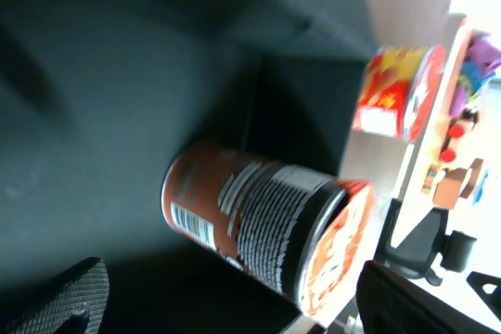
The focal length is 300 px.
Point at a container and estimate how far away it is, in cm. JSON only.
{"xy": [404, 70], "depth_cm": 20.7}
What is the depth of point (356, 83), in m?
0.180
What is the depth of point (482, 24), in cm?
100.4
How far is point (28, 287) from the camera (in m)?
0.140
